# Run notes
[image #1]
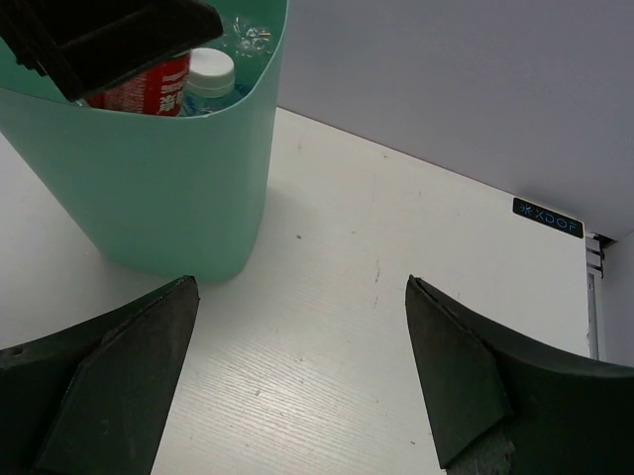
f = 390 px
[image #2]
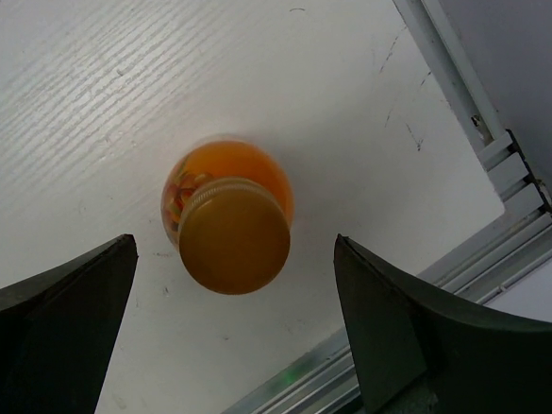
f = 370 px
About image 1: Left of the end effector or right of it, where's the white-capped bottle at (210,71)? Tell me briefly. For the white-capped bottle at (210,71), it's left.
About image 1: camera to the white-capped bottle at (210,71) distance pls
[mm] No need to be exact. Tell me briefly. Around 298 millimetres.
